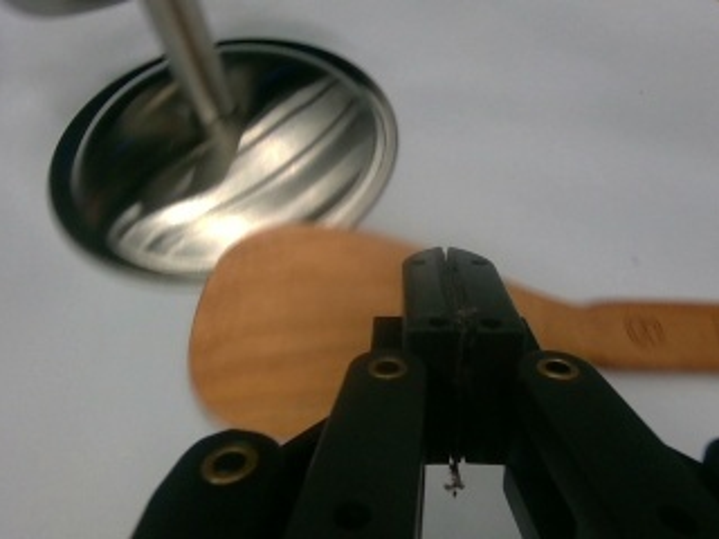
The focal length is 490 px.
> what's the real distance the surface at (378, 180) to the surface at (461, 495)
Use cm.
12.2 centimeters
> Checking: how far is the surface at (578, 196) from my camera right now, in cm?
19.3 centimeters
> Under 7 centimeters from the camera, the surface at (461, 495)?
No
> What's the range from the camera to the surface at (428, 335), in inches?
3.2 inches
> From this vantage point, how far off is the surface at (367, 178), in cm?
20.2 centimeters
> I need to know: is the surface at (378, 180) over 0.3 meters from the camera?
No
